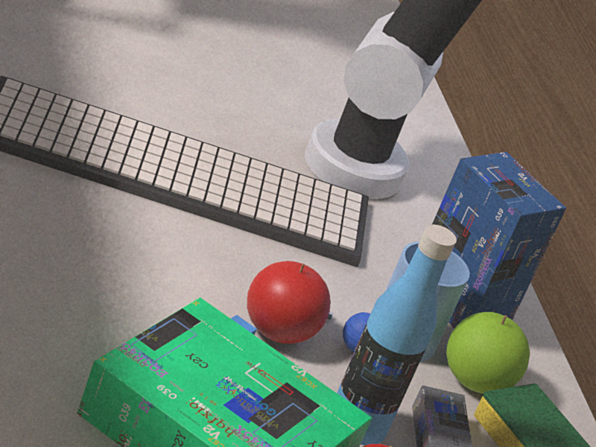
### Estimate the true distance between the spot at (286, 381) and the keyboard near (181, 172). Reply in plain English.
roughly 1.3 feet

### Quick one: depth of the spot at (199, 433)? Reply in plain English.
Depth: 5.3 feet.

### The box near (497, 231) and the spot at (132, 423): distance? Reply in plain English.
~1.5 feet

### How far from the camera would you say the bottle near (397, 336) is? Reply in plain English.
That's 5.6 feet.

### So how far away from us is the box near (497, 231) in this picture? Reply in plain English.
About 6.2 feet.

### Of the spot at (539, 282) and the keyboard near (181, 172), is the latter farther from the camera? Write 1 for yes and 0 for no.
0

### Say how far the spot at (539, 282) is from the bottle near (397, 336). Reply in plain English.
Around 6.1 feet, point to point.

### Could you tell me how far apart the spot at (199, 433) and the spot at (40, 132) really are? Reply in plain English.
approx 1.7 feet

